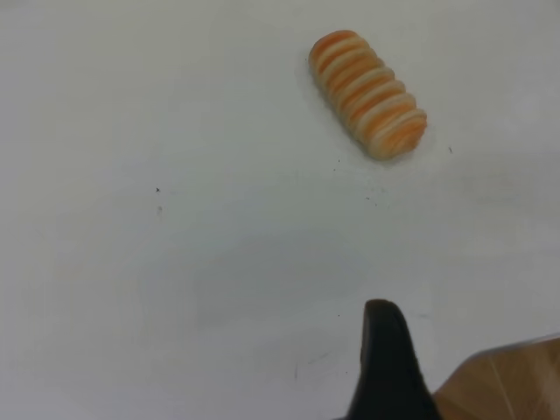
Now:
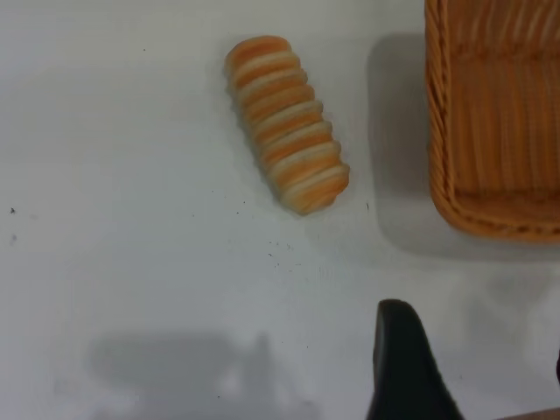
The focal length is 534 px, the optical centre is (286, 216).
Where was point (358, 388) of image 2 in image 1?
[470, 301]
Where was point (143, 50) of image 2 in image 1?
[244, 66]
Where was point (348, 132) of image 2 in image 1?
[421, 96]
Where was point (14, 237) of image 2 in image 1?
[160, 208]
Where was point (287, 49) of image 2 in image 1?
[356, 36]
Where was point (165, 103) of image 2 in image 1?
[264, 99]
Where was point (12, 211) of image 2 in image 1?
[157, 190]
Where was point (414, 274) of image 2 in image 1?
[507, 199]
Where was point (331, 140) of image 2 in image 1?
[405, 92]
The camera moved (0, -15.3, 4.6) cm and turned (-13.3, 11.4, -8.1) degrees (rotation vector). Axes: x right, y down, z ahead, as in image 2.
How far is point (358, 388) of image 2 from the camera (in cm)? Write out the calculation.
Match in image 1: (470, 301)
Lens distortion: small
Without the rotation = (470, 301) rotated by (13.3, -11.4, 8.1) degrees = (351, 192)
Shift in y = 192 - 388 = -196 px
Pixels from centre = 192 - 216 = -24 px
Depth = (focal length * move down - pixels from centre * move ahead) / shift = (534 * (-15.3) - (-24) * 4.6) / (-196) = (-8170.2 - (-110.4)) / (-196) = -8059.8 / (-196) = 41.1 cm
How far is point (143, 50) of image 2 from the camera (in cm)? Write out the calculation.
Match in image 1: (244, 66)
Lens distortion: small
Without the rotation = (244, 66) rotated by (13.3, -11.4, 8.1) degrees = (158, -101)
Shift in y = -101 - 50 = -151 px
Pixels from centre = -101 - 216 = -317 px
Depth = (focal length * move down - pixels from centre * move ahead) / shift = (534 * (-15.3) - (-317) * 4.6) / (-151) = (-8170.2 - (-1458.2)) / (-151) = -6712 / (-151) = 44.5 cm
